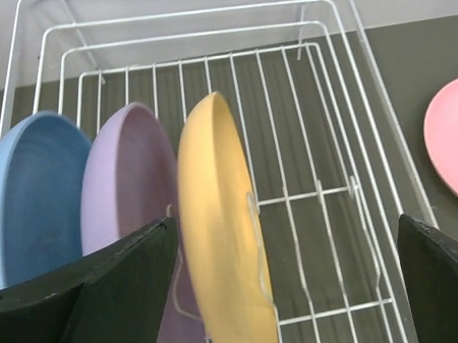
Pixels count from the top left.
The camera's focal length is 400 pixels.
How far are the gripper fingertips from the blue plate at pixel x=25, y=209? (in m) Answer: That's about 0.189m.
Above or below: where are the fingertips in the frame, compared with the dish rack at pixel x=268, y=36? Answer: The fingertips appear below the dish rack at pixel x=268, y=36 in the frame.
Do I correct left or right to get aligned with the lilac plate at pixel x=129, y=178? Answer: The answer is left.
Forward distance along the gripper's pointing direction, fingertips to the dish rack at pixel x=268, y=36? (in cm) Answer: The dish rack at pixel x=268, y=36 is 35.3cm ahead.
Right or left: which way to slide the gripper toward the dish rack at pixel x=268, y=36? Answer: Hmm, left.
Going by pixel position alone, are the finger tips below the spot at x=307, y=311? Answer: No.
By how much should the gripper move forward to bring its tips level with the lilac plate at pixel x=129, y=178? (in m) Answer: Close to 0.086m.
